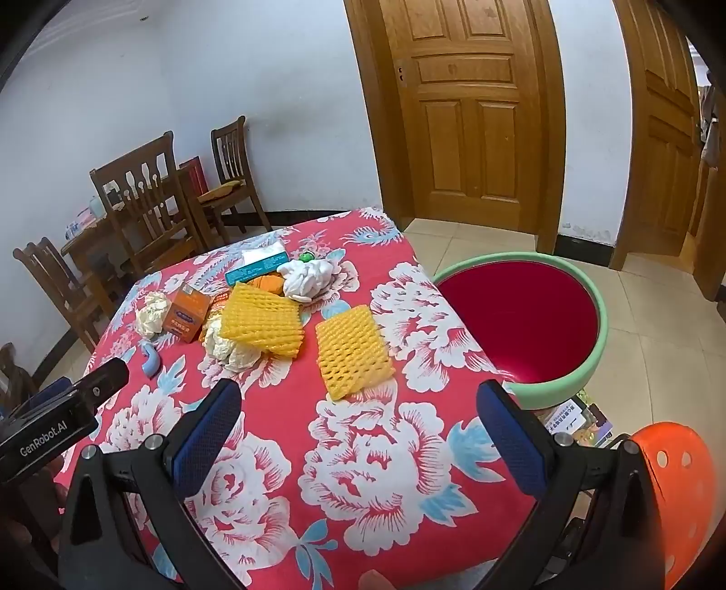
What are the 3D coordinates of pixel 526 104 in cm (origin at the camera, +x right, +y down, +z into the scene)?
(84.1, -99.7, 96.2)

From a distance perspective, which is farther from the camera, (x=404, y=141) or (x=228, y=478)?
(x=404, y=141)

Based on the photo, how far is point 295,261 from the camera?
331mm

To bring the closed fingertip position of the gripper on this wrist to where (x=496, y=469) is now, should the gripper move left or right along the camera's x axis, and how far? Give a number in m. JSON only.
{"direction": "right", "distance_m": 0.091}

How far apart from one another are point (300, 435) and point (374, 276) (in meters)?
0.211

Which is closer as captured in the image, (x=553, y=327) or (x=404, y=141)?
(x=553, y=327)

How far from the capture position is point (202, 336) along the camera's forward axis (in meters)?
0.292

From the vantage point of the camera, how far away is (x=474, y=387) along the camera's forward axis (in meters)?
0.202

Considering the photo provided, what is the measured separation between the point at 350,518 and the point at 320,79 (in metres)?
1.757

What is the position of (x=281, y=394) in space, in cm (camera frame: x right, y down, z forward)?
(-7.0, 8.2, 23.0)

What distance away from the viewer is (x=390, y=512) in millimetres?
141

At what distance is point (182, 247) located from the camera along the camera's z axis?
3.697 feet

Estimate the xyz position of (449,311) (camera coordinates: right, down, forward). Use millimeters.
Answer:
(91, 10, 275)

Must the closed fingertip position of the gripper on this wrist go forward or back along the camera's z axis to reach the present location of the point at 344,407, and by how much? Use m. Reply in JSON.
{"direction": "forward", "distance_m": 0.082}

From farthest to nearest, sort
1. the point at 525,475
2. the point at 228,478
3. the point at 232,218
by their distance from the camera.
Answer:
the point at 232,218 → the point at 228,478 → the point at 525,475

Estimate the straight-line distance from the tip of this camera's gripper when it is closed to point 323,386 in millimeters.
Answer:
112

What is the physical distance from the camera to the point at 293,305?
30.0cm

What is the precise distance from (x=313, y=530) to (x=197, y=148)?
2.737 meters

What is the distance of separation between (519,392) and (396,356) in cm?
12.0

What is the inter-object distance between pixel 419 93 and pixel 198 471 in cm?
169.9

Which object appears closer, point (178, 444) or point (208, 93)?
point (178, 444)

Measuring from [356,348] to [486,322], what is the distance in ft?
0.991

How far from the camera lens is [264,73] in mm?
1277

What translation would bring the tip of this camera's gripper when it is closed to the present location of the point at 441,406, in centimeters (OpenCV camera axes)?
(6.0, 4.4, 6.7)

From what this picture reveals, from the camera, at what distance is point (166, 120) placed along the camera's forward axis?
6.076ft

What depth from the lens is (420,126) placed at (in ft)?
4.405

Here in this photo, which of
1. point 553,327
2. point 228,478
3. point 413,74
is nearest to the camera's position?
point 228,478
